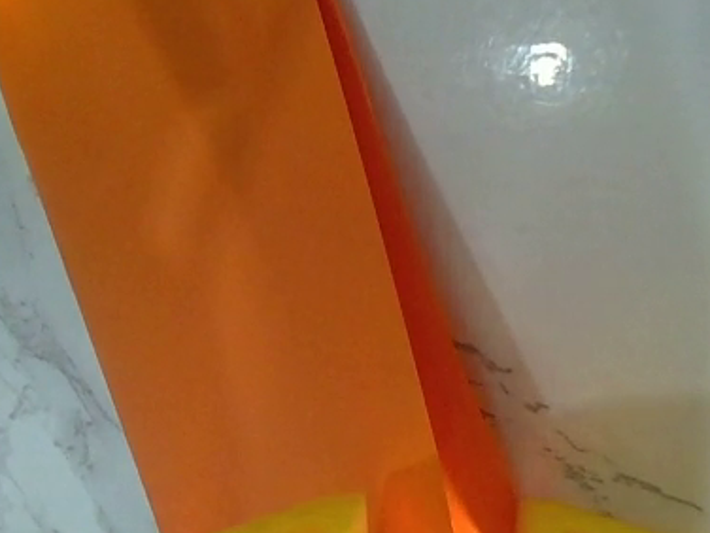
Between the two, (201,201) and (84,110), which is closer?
(201,201)

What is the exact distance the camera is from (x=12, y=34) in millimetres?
149

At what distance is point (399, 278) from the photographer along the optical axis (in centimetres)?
9.4

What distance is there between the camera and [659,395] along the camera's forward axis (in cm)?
7.4

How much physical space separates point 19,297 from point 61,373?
0.02 m

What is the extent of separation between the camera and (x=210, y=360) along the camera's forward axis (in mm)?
132

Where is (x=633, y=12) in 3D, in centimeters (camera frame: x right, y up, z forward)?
(2.5, 2.3, 6.4)

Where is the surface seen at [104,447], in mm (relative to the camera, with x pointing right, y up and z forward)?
(-59, -43, 186)

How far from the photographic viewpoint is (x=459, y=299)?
0.09 metres

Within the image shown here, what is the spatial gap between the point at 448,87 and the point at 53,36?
0.09 m

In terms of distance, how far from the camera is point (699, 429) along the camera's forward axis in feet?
0.24

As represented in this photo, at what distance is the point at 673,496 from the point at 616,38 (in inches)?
1.90

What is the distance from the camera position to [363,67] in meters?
0.09

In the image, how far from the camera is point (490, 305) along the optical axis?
87 mm

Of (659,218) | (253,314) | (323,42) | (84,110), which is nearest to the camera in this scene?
(659,218)

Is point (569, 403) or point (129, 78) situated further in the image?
point (129, 78)

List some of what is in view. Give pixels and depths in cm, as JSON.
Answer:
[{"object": "paper", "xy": [214, 203], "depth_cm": 11.6}]

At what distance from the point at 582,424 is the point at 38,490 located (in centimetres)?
19.8
